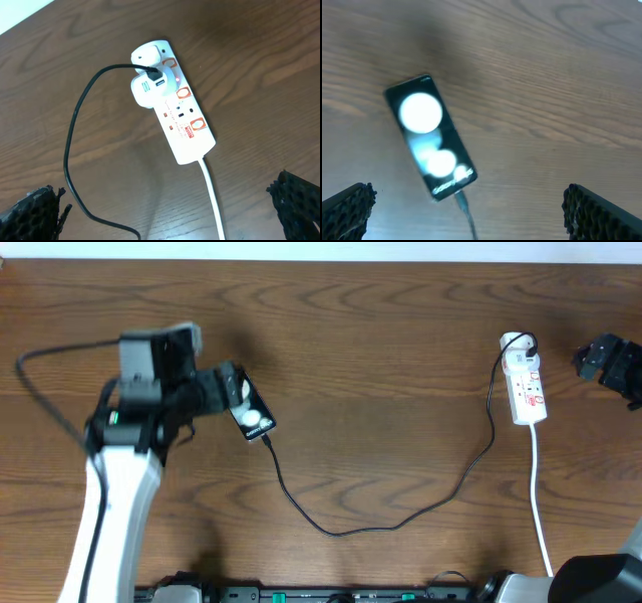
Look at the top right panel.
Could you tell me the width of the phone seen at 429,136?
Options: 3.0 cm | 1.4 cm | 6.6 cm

6.6 cm

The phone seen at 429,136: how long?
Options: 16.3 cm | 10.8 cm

16.3 cm

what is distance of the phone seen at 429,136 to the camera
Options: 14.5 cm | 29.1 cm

29.1 cm

